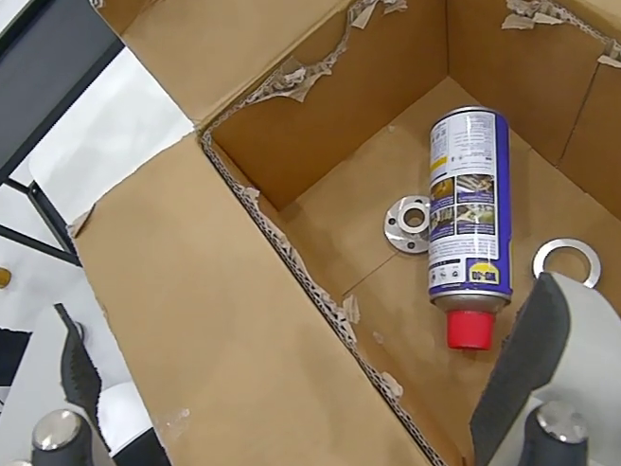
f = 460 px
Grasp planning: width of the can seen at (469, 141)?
0.062 m
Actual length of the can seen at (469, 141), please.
0.199 m
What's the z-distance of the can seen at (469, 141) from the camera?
0.375 m
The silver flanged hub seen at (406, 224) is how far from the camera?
0.425 m
